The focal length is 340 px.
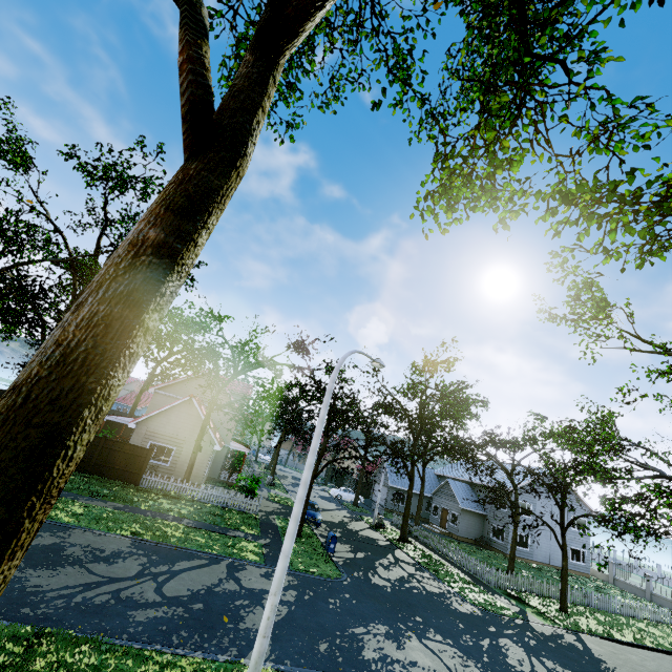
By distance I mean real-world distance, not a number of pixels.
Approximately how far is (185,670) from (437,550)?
25653 millimetres

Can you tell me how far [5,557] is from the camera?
3477mm

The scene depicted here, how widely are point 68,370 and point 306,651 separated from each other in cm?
1066

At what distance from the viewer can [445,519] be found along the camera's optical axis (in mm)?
38969

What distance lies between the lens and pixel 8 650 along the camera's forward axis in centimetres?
689

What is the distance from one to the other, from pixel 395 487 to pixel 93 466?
3434 centimetres

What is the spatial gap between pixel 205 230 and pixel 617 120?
39.2 ft

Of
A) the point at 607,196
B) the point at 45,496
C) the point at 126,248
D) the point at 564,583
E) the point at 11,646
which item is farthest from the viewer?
the point at 564,583

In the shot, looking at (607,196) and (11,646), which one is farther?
(11,646)

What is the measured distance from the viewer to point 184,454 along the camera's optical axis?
1028 inches

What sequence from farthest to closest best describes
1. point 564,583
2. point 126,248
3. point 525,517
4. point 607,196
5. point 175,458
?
1. point 525,517
2. point 175,458
3. point 564,583
4. point 607,196
5. point 126,248

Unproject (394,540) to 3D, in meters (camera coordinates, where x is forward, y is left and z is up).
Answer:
(28.12, -4.88, -17.09)

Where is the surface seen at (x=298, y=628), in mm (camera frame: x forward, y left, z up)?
(10758, 1193, -9363)

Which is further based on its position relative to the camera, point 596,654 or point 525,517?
point 525,517

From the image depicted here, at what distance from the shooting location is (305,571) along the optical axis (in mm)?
15703

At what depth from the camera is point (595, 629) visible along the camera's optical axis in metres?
18.7

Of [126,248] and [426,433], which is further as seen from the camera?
[426,433]

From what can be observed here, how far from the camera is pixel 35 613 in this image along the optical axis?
8.20 metres

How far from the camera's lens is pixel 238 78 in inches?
232

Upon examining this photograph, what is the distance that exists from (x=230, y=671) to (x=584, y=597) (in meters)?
29.2

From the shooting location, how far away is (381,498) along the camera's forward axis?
148 ft

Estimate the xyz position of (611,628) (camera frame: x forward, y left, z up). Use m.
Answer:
(20.16, -16.53, -17.54)

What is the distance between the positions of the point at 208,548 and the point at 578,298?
2096 cm
